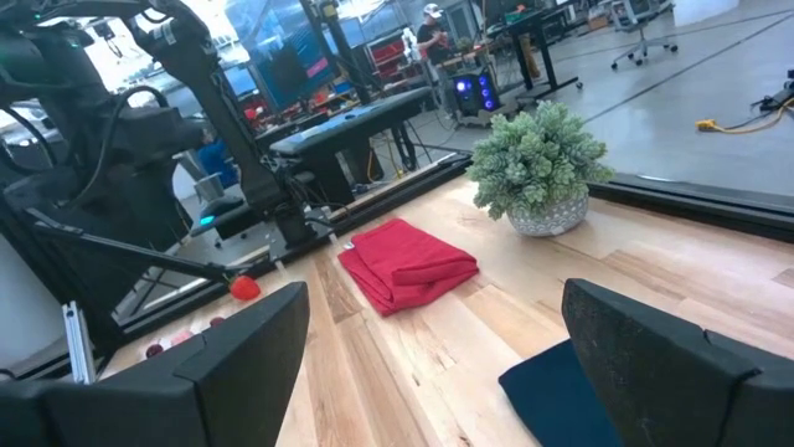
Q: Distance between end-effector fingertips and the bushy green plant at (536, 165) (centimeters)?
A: Close to 32.8 cm.
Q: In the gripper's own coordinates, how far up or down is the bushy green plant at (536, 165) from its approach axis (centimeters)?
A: Move 3.0 cm down.
